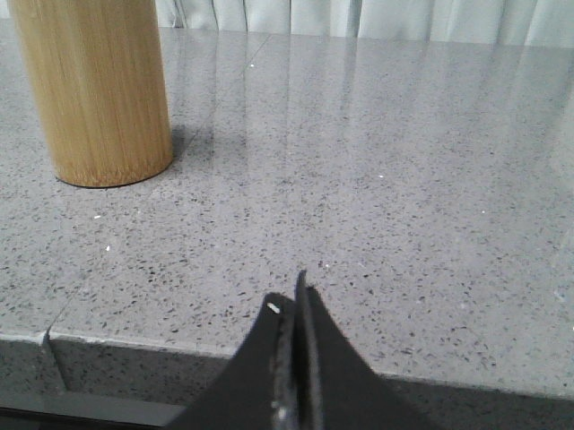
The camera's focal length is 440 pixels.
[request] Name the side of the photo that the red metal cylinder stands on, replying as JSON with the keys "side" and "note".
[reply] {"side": "left", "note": "The cylinder is light brown and looks like wood or bamboo, not red metal."}
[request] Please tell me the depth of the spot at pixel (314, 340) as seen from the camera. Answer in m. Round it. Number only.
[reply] 0.09
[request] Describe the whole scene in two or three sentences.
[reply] A light brown, wood-like cylinder stands at the upper left on a speckled grey stone surface, with its top out of view. The surface is otherwise mostly bare, with thin seams running across it and a front edge near the bottom. A dark, pointed gripper part reaches up from the bottom centre.
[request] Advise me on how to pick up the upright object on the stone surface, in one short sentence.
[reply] Grip it around its curved sides and lift it straight up, keeping it upright in case it holds something.
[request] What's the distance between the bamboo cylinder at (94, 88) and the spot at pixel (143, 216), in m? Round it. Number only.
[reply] 0.08
